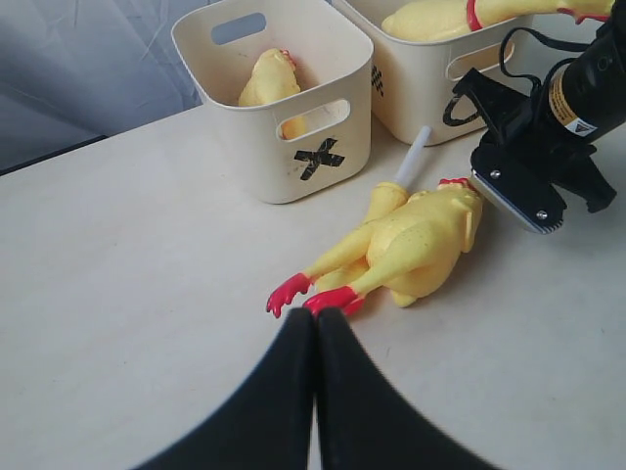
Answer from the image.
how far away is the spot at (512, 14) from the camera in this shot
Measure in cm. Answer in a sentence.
Measured from the camera, the spot at (512, 14) is 47.9 cm away.

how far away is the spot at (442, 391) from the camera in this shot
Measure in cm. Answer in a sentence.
Measured from the camera, the spot at (442, 391) is 38.9 cm away.

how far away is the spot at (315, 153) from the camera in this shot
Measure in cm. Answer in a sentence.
Measured from the camera, the spot at (315, 153) is 50.6 cm away.

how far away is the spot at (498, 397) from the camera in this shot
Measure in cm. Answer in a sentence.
Measured from the camera, the spot at (498, 397) is 38.1 cm away.

